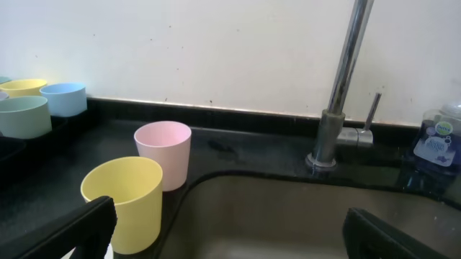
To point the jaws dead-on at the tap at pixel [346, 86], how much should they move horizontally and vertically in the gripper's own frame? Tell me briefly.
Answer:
Shift 17.2 centimetres right and 3.3 centimetres down.
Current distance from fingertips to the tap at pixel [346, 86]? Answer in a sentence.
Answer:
Measured at the fingertips, my distance to the tap at pixel [346, 86] is 33.3 centimetres.
